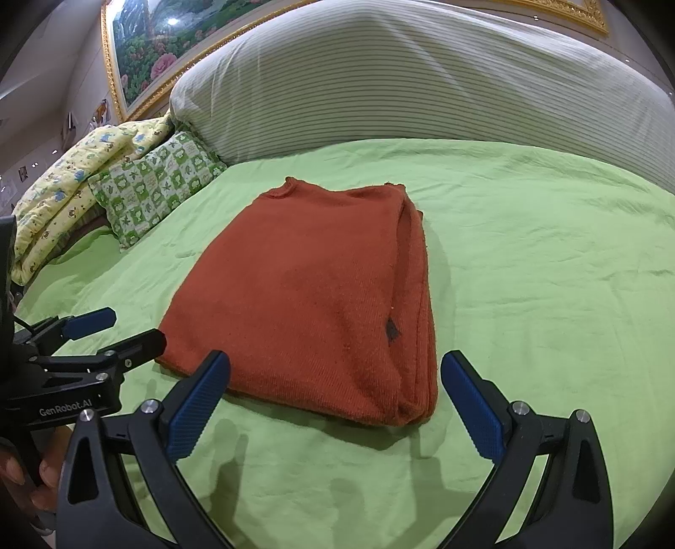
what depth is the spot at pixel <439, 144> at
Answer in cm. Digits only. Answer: 45.0
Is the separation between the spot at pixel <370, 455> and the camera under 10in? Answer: yes
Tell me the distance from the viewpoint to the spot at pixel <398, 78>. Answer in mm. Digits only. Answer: 397
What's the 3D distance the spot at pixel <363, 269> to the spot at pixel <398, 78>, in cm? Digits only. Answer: 45.0
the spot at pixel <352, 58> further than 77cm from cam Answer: no
